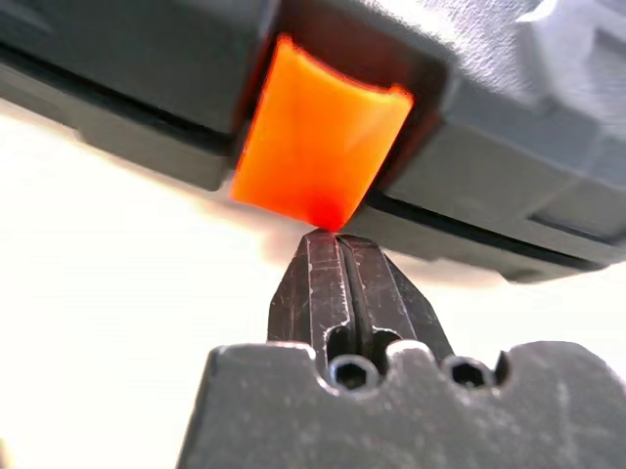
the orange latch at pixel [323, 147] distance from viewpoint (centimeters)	7.3
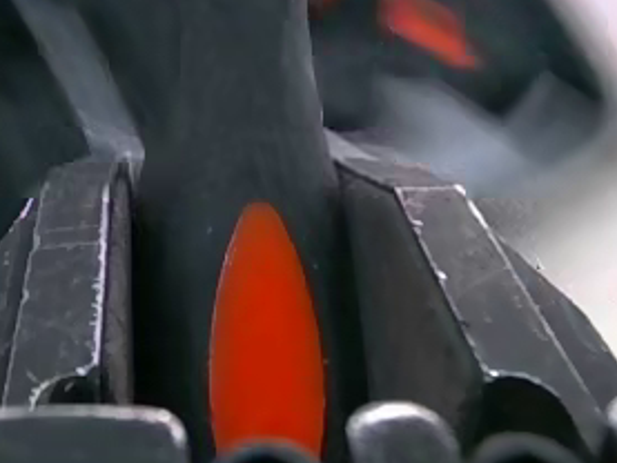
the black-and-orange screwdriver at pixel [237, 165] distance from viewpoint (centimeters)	8.3
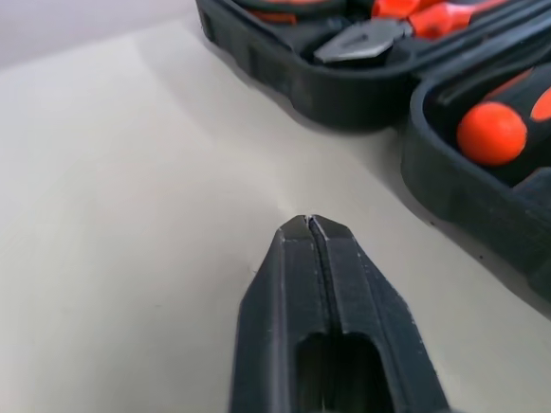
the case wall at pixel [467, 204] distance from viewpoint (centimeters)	10.5
